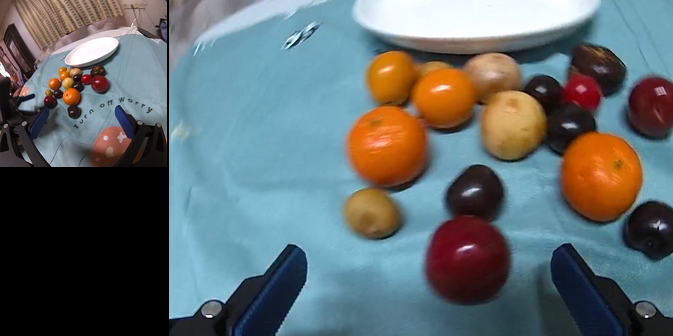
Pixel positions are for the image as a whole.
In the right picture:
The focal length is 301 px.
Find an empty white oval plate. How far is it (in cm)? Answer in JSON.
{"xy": [476, 2], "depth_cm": 30.4}
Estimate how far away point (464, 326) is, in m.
0.121
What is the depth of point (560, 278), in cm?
9.7
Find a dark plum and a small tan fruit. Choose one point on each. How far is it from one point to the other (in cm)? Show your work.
Dark plum: at (474, 192), depth ≈ 14.3 cm
Small tan fruit: at (372, 213), depth ≈ 14.7 cm
Gap across the image ≈ 5.1 cm
Depth gap = 14.7 - 14.3 = 0.4 cm
Straight-line distance = sqrt(gap across the image^2 + depth gap^2) = sqrt(5.1^2 + 0.4^2) = 5.1 cm
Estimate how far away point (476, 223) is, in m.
0.118
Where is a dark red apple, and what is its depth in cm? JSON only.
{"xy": [468, 260], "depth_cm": 11.2}
